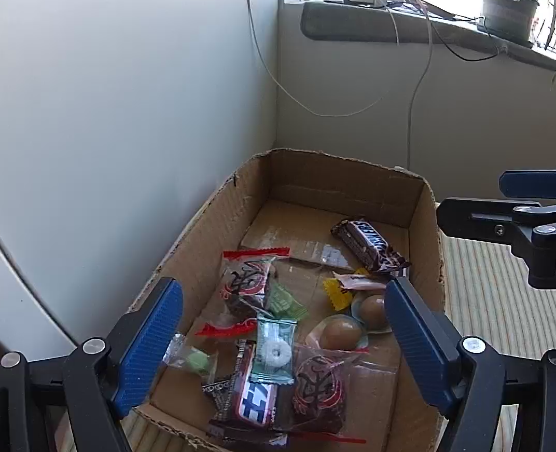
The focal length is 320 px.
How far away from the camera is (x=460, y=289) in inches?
9.87

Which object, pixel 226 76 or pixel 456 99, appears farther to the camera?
pixel 456 99

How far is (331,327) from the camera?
0.696 ft

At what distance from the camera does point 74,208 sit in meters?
0.181

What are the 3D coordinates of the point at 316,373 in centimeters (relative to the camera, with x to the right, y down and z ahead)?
(2.0, 8.2, 16.2)

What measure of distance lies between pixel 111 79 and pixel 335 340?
9.40 inches

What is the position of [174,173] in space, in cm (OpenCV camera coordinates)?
(-10.6, -5.2, 31.0)

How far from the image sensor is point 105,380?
0.223 feet

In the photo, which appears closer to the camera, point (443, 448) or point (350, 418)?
point (443, 448)

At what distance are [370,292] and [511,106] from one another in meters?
0.584

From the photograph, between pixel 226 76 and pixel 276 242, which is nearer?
pixel 276 242

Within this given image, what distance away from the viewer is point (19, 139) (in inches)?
4.90

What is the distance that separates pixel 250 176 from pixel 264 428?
0.215 metres

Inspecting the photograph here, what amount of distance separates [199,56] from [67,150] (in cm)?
19.8

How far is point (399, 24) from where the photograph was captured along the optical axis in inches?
19.08

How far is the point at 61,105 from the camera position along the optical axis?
0.487ft

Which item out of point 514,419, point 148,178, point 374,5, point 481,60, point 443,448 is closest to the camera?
point 443,448

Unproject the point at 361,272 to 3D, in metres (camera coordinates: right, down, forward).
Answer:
(0.068, 0.038, 0.253)

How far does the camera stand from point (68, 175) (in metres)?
0.170

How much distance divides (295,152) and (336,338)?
177mm

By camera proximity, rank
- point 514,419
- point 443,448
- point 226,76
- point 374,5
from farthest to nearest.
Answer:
point 374,5
point 226,76
point 514,419
point 443,448

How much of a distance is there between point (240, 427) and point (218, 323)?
9.3 centimetres

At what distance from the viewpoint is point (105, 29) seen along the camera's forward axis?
16.1 centimetres
